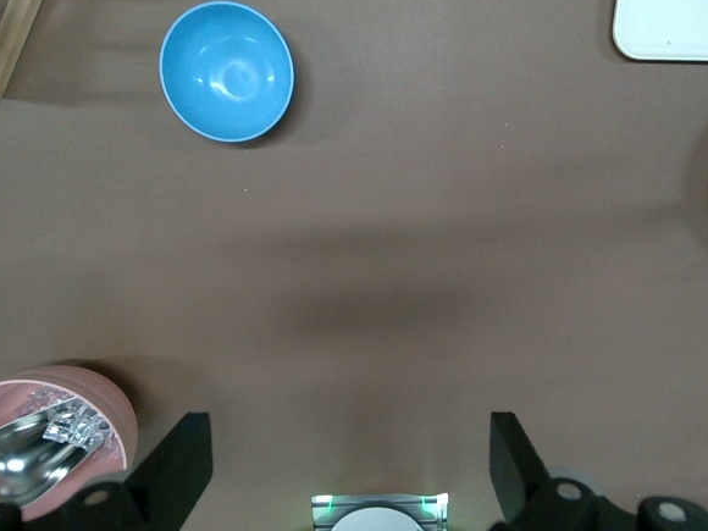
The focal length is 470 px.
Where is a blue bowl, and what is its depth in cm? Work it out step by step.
Pixel: (226, 71)
Edge pixels: (180, 119), (274, 24)
Apparent size = √((274 − 180)² + (119 − 24)²) = 134 px
Physical size ≈ 13.5 cm
Distance = focal length × physical size / apparent size = 470 × 13.5 / 134 = 47.4 cm
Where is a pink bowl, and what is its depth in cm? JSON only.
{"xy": [61, 432], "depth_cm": 58.1}
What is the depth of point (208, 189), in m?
0.55
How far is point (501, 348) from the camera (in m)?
0.61
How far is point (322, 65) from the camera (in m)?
0.52
